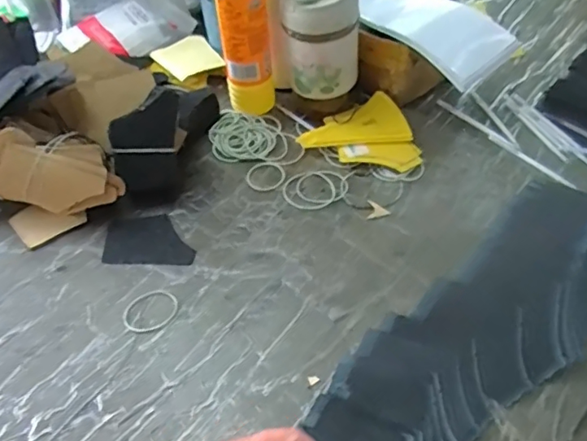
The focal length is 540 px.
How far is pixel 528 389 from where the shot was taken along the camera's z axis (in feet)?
1.392

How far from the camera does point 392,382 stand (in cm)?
43.2

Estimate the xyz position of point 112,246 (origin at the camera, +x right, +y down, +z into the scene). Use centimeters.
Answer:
(-18.1, 2.6, 54.4)

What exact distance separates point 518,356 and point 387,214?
0.604ft

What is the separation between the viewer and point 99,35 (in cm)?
75.2

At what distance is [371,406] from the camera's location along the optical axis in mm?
418

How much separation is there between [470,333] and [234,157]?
0.314 meters

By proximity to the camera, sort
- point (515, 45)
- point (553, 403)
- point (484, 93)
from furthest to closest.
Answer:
point (484, 93)
point (515, 45)
point (553, 403)

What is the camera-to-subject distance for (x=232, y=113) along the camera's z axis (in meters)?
0.659

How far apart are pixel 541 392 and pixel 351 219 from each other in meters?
0.230

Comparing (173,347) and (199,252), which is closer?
(173,347)

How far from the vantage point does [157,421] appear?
0.425 metres

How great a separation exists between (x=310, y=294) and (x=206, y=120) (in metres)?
0.261

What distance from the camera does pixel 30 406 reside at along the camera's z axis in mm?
439

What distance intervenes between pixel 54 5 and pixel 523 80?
66.1cm

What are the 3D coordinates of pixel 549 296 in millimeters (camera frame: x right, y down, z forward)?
(207, 62, 441)

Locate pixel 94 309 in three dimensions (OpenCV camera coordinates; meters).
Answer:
(-0.182, 0.081, 0.498)

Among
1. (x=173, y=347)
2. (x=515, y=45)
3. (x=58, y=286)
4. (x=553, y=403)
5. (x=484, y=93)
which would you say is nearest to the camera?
(x=553, y=403)

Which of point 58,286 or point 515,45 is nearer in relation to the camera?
point 58,286

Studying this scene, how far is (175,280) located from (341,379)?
0.604 ft

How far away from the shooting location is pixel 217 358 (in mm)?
461

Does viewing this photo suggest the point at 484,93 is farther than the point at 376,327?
Yes

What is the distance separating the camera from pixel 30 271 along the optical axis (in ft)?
1.734
